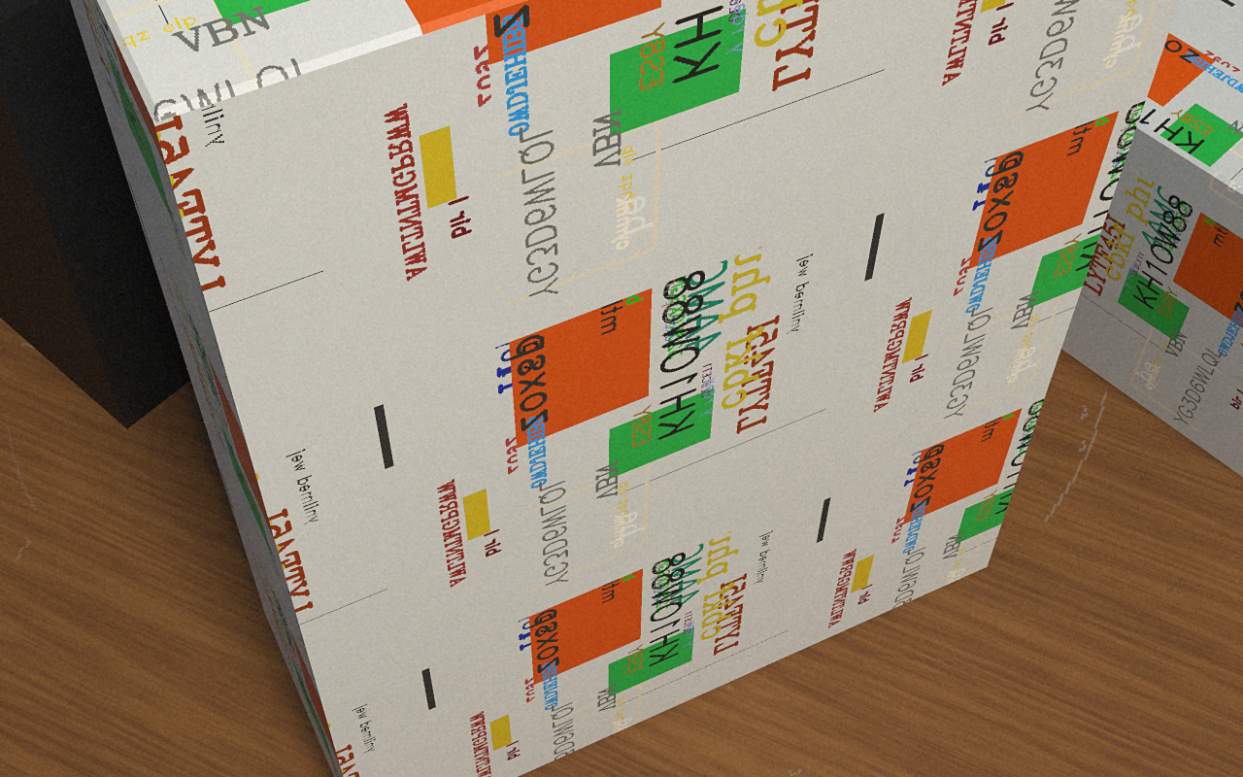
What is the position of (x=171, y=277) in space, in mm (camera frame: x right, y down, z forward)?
(-64, -16, 260)

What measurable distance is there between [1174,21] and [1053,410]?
90 mm

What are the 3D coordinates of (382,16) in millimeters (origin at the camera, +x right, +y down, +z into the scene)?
(-26, -40, 200)

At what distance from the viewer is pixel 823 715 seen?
37.3 centimetres

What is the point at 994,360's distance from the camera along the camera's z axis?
321mm

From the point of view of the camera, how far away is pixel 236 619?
38.5 centimetres

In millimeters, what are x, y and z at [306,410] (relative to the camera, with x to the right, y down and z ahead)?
(-41, 3, 241)

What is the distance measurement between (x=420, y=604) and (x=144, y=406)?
0.144m

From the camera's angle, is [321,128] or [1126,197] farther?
[1126,197]

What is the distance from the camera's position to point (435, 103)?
20.8 centimetres

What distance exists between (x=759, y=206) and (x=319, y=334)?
0.210 ft

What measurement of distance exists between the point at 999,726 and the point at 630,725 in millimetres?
75

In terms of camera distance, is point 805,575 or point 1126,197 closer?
point 805,575

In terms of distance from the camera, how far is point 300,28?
0.651ft

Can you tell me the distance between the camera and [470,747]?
1.128 feet

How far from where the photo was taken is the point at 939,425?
330mm

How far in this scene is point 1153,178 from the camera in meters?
0.371

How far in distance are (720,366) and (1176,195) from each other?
0.136 meters

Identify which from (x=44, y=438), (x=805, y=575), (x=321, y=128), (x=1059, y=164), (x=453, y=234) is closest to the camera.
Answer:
(x=321, y=128)

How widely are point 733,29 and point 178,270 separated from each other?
0.080 meters

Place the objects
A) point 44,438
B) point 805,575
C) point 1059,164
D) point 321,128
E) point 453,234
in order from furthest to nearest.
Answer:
1. point 44,438
2. point 805,575
3. point 1059,164
4. point 453,234
5. point 321,128

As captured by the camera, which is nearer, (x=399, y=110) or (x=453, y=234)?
(x=399, y=110)

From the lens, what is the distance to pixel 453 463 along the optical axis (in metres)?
0.267
